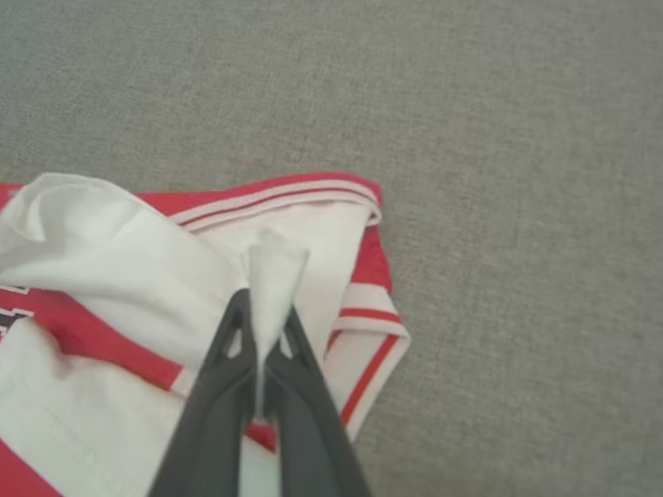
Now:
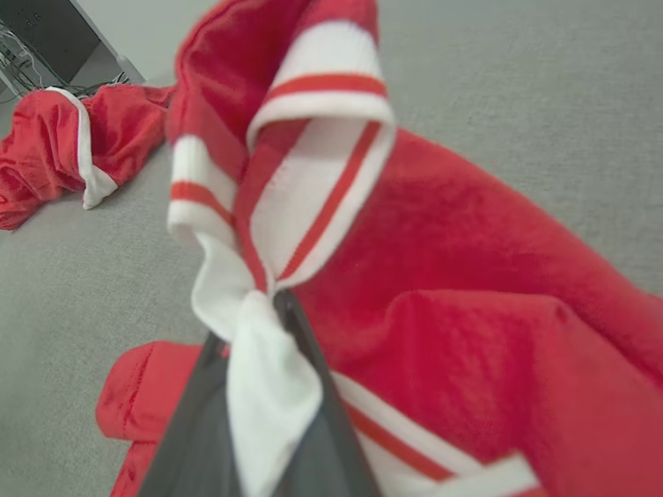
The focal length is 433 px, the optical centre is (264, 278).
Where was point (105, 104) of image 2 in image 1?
out of view
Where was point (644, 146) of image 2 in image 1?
[145, 35]
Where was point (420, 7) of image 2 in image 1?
out of view
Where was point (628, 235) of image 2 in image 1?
[100, 112]
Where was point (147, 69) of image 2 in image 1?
out of view
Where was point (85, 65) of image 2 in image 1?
out of view
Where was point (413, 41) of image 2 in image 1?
out of view
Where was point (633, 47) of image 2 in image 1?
out of view
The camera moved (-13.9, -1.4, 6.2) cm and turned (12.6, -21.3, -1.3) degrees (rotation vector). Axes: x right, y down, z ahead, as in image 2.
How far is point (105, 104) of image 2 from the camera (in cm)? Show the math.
Match in image 1: out of view, so can't triangulate
Depth ≈ 39.0 cm
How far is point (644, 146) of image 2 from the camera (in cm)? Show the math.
Match in image 1: (145, 35)
Lens distortion: too large to triangulate
Depth ≈ 18.7 cm
